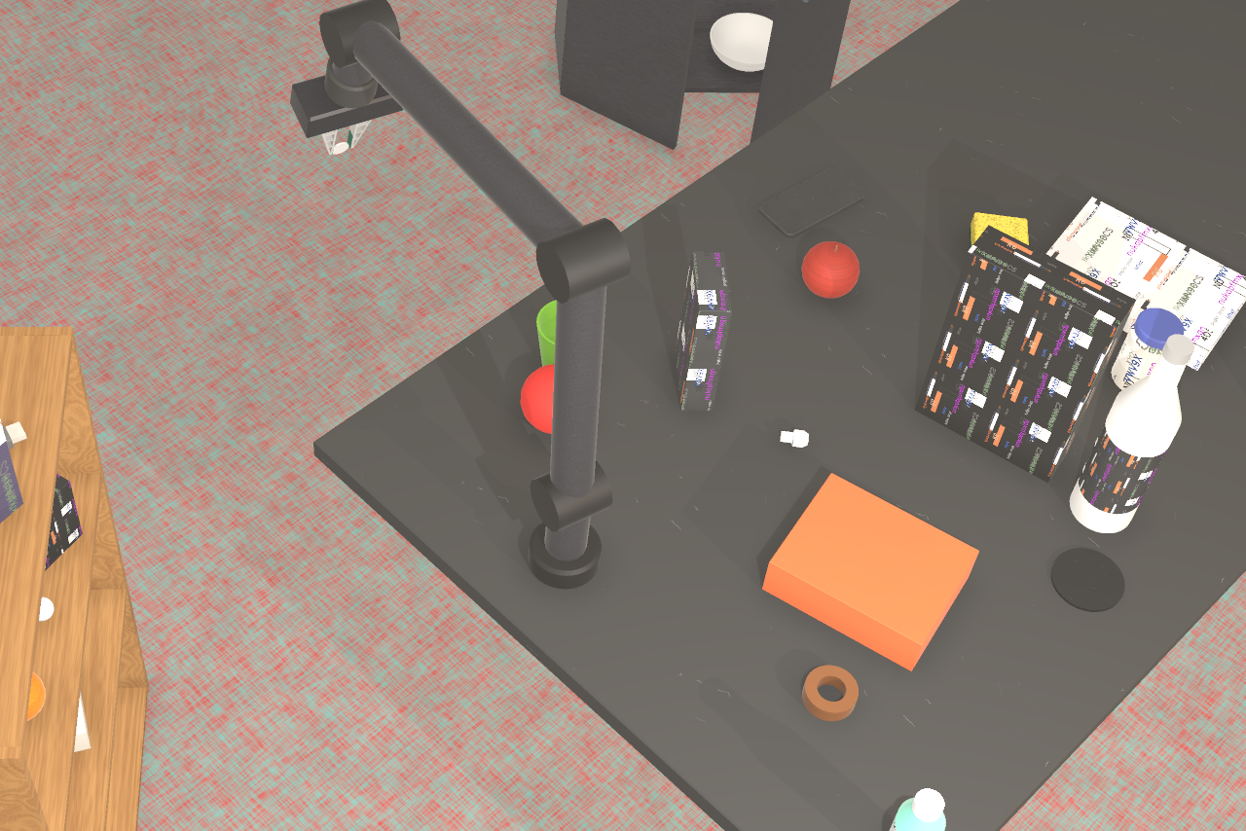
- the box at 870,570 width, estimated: 0.19 m
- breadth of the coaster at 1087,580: 0.08 m
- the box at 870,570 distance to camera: 2.11 m
